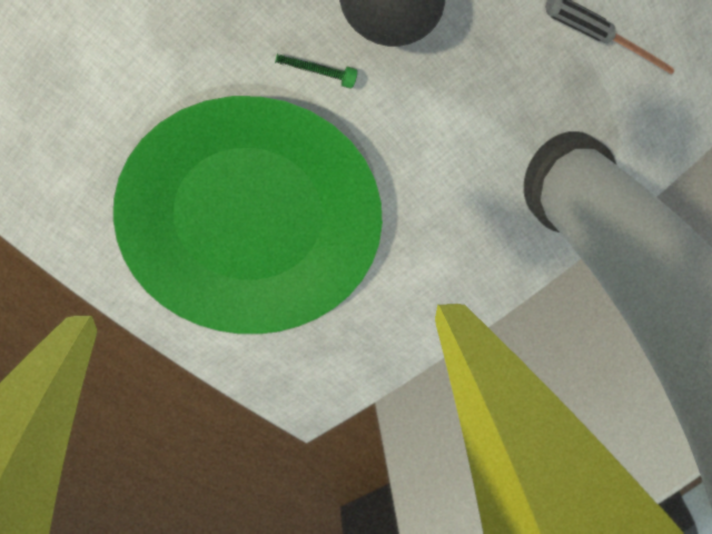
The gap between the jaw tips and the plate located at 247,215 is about 10.7 inches.
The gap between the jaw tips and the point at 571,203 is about 11.5 inches.
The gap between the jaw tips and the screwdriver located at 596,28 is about 13.5 inches.
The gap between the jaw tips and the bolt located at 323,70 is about 9.8 inches.
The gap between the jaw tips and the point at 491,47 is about 12.0 inches.
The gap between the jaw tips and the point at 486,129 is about 12.1 inches.
